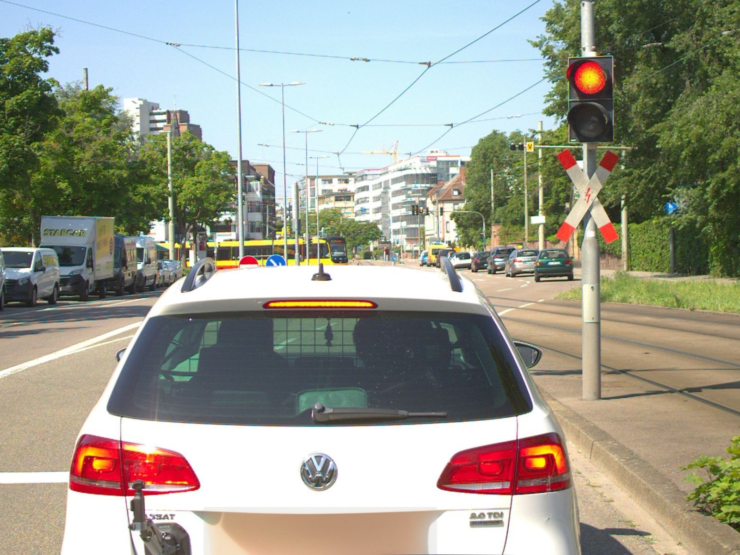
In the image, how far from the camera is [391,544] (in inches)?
186

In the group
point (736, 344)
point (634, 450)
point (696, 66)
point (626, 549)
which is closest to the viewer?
point (626, 549)

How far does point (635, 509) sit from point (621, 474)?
1300 millimetres

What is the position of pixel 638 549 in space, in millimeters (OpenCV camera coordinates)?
(1352, 1362, 7990)

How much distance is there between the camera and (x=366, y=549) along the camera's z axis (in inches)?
186

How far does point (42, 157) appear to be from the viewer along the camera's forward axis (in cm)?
5512

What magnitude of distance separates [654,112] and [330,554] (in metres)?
55.9

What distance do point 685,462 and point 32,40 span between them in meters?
49.1

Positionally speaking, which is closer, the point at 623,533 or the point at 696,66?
the point at 623,533

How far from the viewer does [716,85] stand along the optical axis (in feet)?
183

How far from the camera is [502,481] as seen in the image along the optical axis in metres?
4.98

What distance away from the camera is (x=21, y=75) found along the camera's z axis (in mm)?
55531

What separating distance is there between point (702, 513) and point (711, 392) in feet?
21.5

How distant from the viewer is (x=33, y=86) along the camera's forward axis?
185 feet

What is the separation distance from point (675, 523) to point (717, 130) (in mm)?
45412

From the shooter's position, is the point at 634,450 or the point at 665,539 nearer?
the point at 665,539

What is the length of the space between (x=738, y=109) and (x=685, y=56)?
6.12m

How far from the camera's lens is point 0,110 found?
5520cm

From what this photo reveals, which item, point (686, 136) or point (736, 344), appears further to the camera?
point (686, 136)

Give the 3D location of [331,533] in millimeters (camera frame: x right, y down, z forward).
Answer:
(-113, 752, 4702)

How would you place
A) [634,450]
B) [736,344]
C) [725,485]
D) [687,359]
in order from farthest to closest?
[736,344] → [687,359] → [634,450] → [725,485]

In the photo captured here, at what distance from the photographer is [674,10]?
198 feet

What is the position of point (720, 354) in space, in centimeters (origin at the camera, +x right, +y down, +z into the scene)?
(439, 97, 1989)
